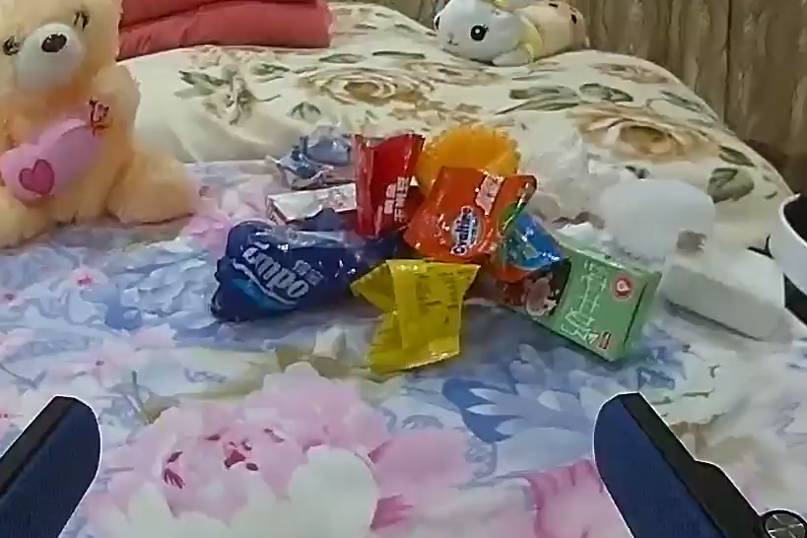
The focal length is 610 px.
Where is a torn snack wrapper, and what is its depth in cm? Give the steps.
Position in the image: (417, 296)
Opposite edges: (410, 259), (433, 361)
Size in pixels = sqrt((433 - 410)^2 + (361 - 259)^2) = 105 px
Physical size: about 5.1 cm
Depth = focal length * physical size / size in pixels = 610 * 5.1 / 105 = 29.6 cm
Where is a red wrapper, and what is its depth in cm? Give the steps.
Position in the image: (383, 163)
Opposite edges: (388, 137), (389, 232)
Size in pixels = sqrt((389 - 388)^2 + (232 - 137)^2) = 95 px
Physical size: about 5.9 cm
Depth = focal length * physical size / size in pixels = 610 * 5.9 / 95 = 37.9 cm
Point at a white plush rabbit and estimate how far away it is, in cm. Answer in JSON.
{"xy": [482, 25], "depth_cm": 92.9}
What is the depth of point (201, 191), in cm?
52.2
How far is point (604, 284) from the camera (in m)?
0.290
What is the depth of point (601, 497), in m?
0.205
